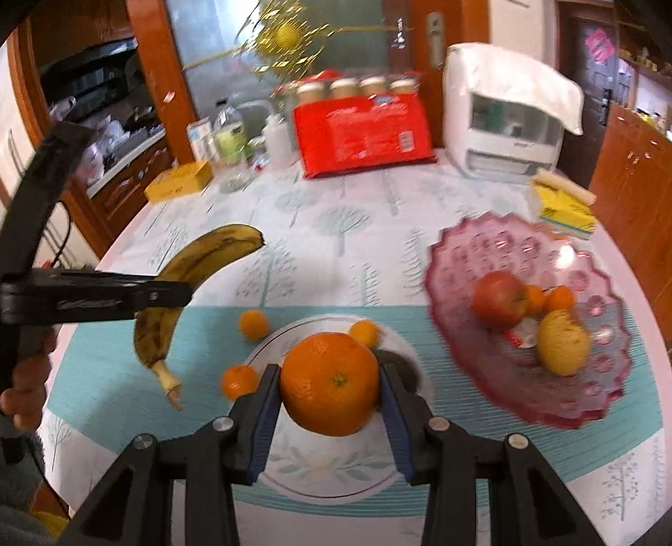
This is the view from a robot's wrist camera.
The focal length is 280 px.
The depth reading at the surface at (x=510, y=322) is 24cm.
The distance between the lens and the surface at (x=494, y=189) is 49cm.
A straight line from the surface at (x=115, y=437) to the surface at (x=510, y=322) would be 48cm long.
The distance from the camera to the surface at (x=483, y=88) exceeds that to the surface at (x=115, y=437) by 14cm.
